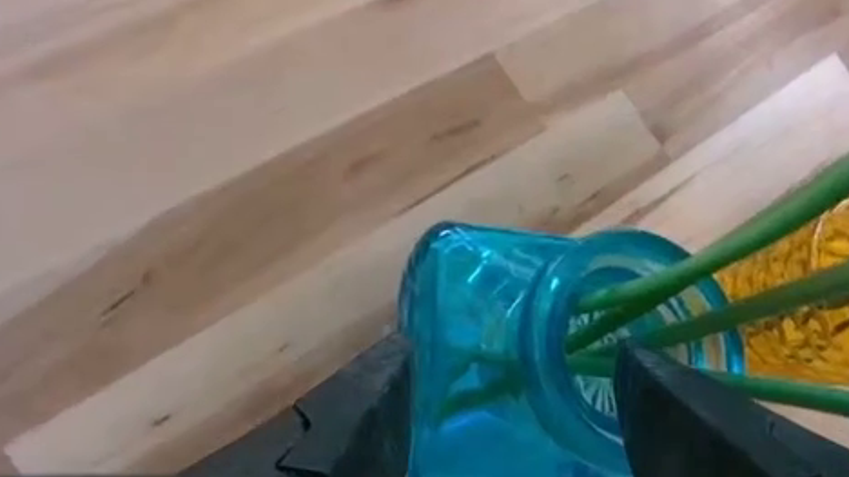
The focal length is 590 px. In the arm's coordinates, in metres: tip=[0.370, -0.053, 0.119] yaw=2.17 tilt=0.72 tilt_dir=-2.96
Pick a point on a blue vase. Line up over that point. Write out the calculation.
Blue vase: at (516, 438)
Going straight down, the gripper lands at: (472, 380)
Error right in the image ≈ 0.012 m
Error up in the image ≈ -0.013 m
Image right, in the arm's axes = (cos(yaw), sin(yaw)) = (cos(2.17), sin(2.17)) = (-0.564, 0.826)
Image up, in the arm's axes = (-sin(yaw), cos(yaw)) = (-0.826, -0.564)
Move = error right * image right + error up * image up = 0.012 * (-0.564, 0.826) + (-0.013) * (-0.826, -0.564) = (0.004, 0.017) m
Goal = tip + move = (0.370, -0.053) + (0.004, 0.017) = (0.374, -0.036) m
Length of the move = sqrt(0.004^2 + 0.017^2) = 0.017 m
Lined up before moving (within 0.02 m)? 0.017 < 0.02, so yes
